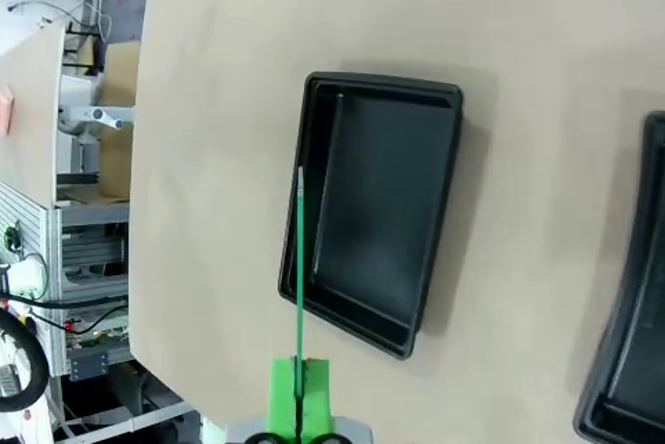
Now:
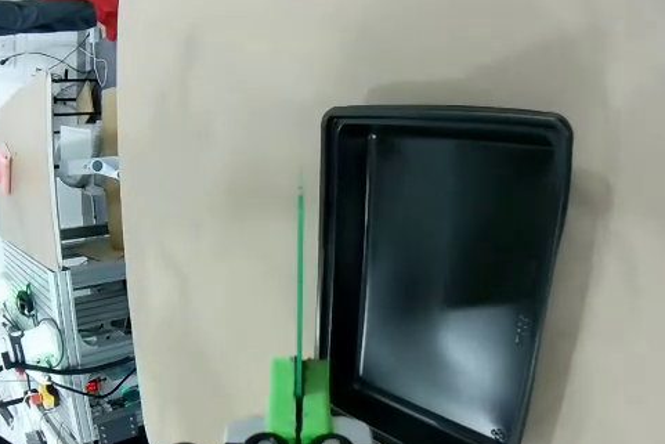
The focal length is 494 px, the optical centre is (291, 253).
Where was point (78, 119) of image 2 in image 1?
[76, 70]
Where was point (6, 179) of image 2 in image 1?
[5, 120]
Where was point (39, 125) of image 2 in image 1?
[48, 70]
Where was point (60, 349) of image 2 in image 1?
[43, 283]
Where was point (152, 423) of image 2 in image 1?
[136, 331]
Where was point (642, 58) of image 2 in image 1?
[525, 55]
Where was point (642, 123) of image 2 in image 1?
[519, 98]
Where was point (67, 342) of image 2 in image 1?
[51, 277]
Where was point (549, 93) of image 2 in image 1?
[460, 75]
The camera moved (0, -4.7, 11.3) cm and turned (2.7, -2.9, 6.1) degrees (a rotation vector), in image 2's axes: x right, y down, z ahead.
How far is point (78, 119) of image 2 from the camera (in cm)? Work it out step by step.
In image 1: (76, 70)
Lens distortion: too large to triangulate
Depth by eye ≈ 274.9 cm
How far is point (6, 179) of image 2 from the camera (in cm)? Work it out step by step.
In image 1: (5, 120)
Lens distortion: too large to triangulate
Depth by eye ≈ 175.0 cm
